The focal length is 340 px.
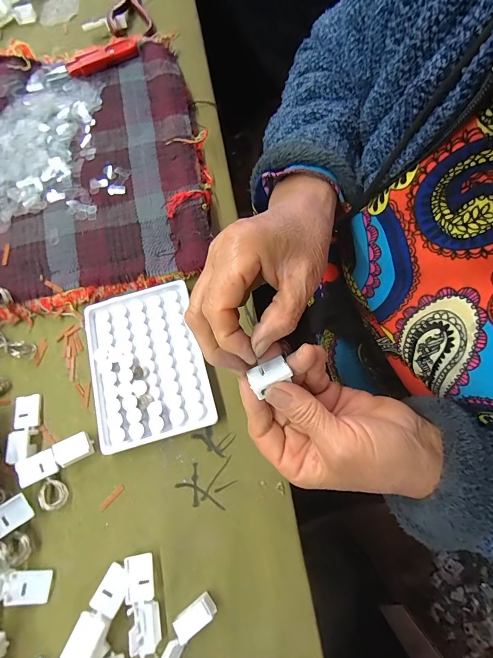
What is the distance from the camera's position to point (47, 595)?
0.787 feet

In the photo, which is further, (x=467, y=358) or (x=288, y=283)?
(x=467, y=358)

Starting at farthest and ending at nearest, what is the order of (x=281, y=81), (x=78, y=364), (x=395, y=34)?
(x=281, y=81)
(x=78, y=364)
(x=395, y=34)

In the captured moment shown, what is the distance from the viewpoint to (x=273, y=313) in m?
0.20

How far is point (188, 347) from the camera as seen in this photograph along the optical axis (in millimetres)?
289

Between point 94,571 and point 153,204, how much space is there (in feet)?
1.02

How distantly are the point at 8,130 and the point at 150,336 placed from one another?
283 millimetres

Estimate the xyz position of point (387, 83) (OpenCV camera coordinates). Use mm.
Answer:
(90, -156, 215)

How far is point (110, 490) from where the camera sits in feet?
0.86

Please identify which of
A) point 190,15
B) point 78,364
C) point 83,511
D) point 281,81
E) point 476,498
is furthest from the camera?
point 281,81

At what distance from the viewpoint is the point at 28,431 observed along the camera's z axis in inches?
10.85

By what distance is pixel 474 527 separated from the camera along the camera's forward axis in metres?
0.20

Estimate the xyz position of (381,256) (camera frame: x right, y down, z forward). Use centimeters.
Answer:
(10.4, -5.6, 25.9)

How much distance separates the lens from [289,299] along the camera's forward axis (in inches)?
7.97

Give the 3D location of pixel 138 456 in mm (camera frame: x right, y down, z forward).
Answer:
(-86, 102, 270)

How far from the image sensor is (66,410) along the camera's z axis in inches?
11.27

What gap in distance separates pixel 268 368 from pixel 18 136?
1.212 ft

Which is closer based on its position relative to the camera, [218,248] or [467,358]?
[218,248]

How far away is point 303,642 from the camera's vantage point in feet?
0.72

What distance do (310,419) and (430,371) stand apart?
117 millimetres

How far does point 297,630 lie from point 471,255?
269 millimetres

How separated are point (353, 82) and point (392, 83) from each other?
82 millimetres

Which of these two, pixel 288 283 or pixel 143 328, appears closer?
pixel 288 283
